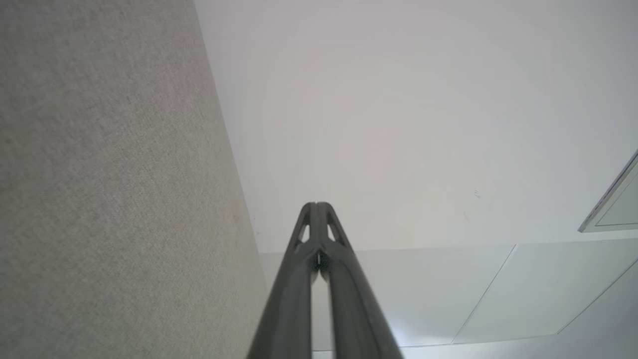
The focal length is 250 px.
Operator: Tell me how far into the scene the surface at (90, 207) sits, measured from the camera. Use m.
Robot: Somewhere near 0.153 metres.
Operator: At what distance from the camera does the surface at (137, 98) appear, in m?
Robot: 0.195 metres or so.
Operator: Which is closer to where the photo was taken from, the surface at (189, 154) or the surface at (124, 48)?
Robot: The closer one is the surface at (124, 48).
